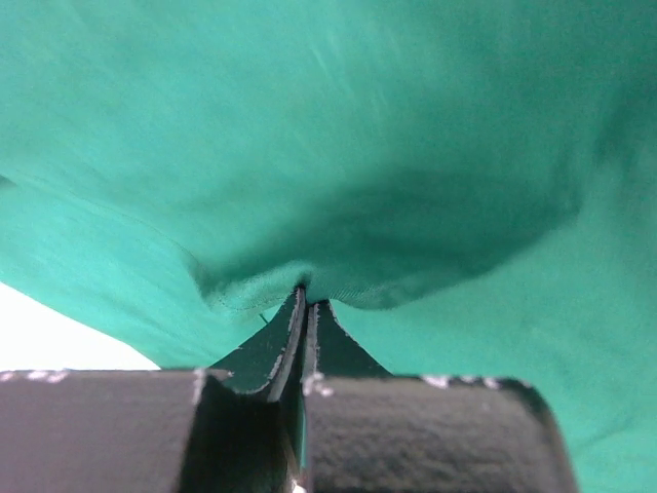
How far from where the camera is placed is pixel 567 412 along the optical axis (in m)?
0.207

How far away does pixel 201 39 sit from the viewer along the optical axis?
13.8 centimetres

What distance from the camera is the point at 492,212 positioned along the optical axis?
14.9cm

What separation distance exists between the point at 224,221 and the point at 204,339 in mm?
100

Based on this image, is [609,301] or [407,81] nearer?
[407,81]

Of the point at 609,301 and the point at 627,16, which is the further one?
the point at 609,301

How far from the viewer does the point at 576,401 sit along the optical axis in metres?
0.199

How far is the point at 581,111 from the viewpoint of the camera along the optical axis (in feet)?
0.390

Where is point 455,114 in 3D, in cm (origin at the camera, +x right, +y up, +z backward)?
(4.2, 4.5, -13.1)

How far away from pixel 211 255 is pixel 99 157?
6.9 cm

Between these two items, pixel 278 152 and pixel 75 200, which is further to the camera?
pixel 75 200

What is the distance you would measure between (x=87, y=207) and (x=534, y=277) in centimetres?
22.0

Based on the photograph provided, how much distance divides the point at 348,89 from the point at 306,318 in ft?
0.255

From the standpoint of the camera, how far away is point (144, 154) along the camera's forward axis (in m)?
0.180

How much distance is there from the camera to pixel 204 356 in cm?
27.0

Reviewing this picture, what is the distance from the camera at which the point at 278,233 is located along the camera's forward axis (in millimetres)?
187

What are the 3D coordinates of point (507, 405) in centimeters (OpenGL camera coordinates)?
(1.4, -1.2, -3.2)

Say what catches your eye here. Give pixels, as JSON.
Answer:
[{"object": "drape", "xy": [313, 292]}]
